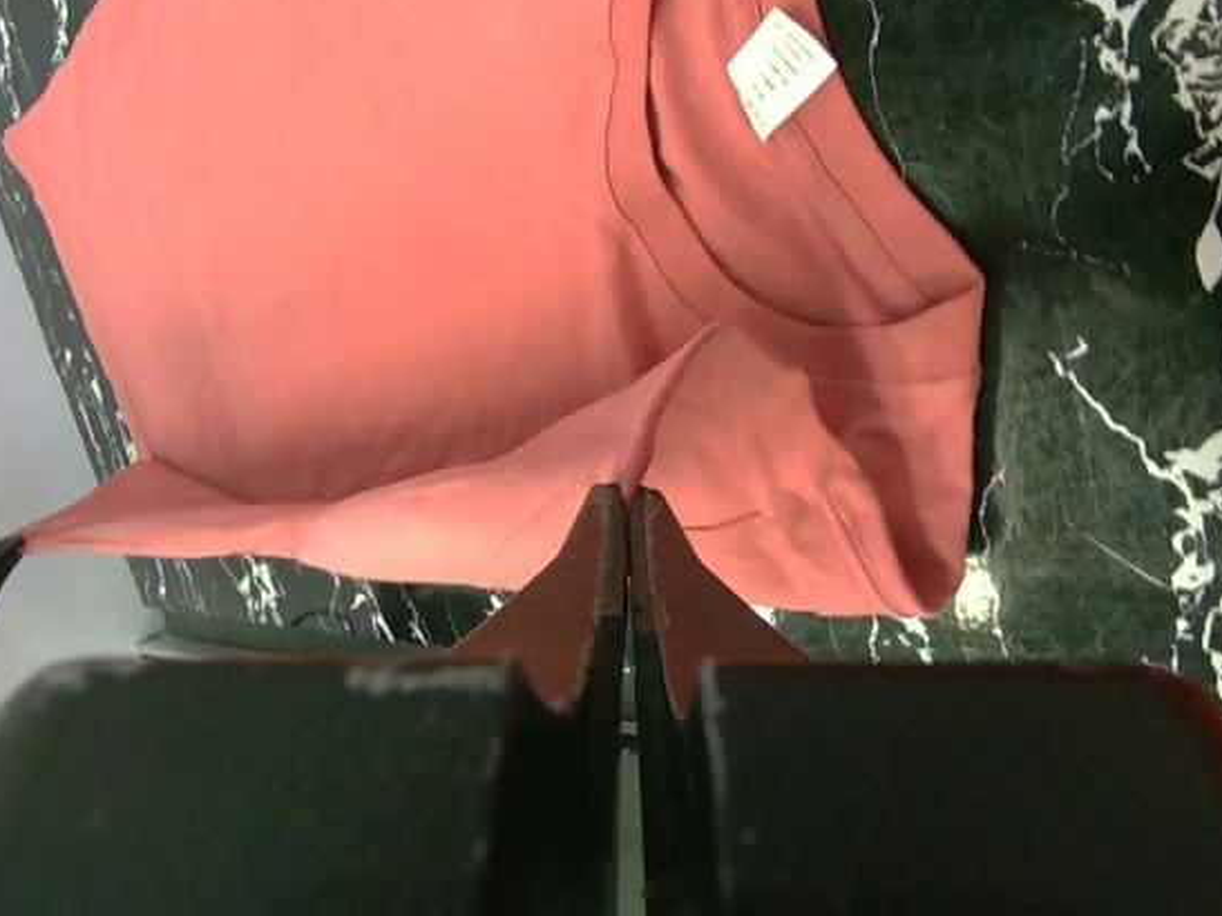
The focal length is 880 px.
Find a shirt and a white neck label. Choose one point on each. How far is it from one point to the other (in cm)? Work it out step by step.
Shirt: pixel (365, 179), depth ~ 41.4 cm
White neck label: pixel (778, 72), depth ~ 27.0 cm
Gap across the image ~ 17.3 cm
Depth gap = 41.4 - 27.0 = 14.4 cm
Distance = sqrt(gap across the image**2 + depth gap**2) = sqrt(17.3**2 + 14.4**2) = 22.5 cm
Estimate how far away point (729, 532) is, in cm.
30.1
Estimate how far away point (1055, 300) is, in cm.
24.4
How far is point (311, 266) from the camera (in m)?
0.461
